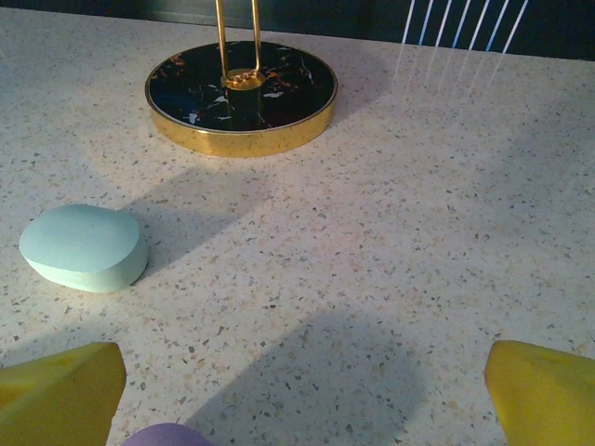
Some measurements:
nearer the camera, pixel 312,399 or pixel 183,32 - Pixel 312,399
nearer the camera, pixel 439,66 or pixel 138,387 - Pixel 138,387
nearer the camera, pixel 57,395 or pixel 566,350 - Pixel 57,395
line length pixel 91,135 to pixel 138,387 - 202 mm
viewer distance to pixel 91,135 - 273 mm
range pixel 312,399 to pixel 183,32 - 406 mm
